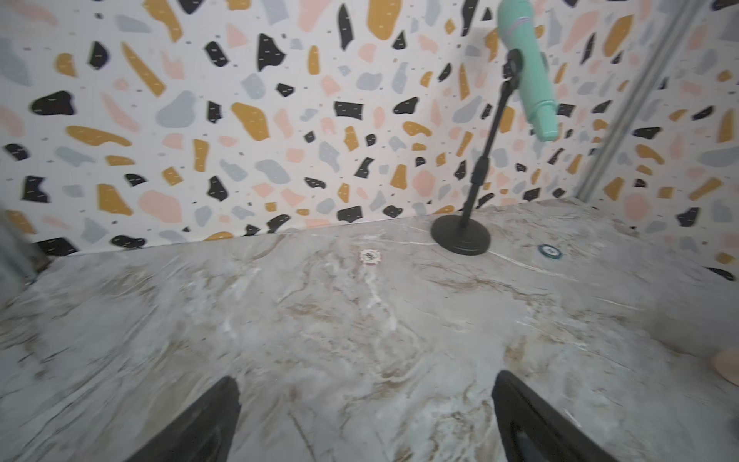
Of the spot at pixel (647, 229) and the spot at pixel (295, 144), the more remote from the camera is the spot at pixel (647, 229).
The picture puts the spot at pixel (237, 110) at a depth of 15.6 inches.
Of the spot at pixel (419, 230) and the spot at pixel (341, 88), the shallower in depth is the spot at pixel (341, 88).
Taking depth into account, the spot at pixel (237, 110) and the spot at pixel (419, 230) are 14.8 inches apart.
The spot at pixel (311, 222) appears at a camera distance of 21.5 inches.
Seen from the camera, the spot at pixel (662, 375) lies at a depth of 12.5 inches.
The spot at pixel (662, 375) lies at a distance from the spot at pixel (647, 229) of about 18.9 inches.
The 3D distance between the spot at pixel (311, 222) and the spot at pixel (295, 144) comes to 6.0 inches.
